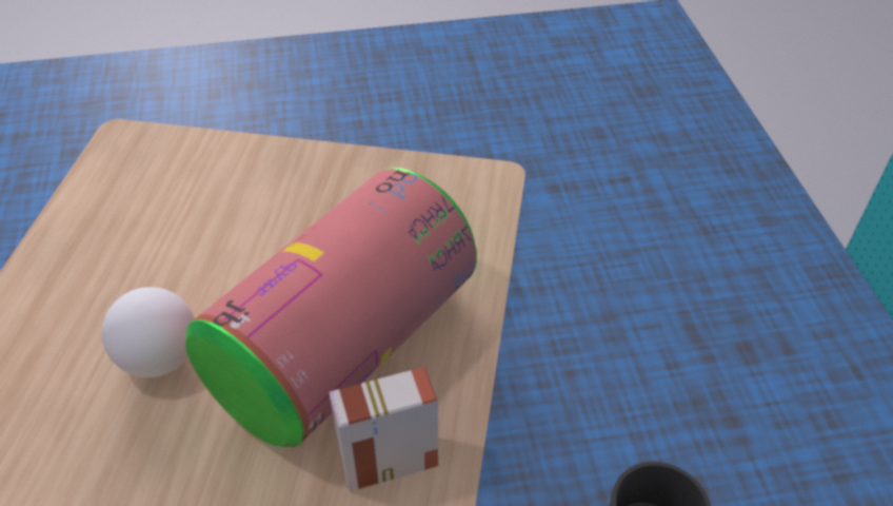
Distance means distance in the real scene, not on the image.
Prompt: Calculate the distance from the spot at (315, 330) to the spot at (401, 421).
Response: Approx. 0.05 m

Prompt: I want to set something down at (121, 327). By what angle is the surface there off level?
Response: Approx. 36°

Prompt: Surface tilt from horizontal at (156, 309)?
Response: Approx. 23°

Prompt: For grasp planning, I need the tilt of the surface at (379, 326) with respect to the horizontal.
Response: Approx. 68°

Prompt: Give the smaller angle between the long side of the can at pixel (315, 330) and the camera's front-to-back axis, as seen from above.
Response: Approx. 38°

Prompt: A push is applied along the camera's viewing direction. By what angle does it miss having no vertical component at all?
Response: Approx. 47°

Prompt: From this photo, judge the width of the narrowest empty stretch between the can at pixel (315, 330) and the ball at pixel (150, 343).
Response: Approx. 0.01 m

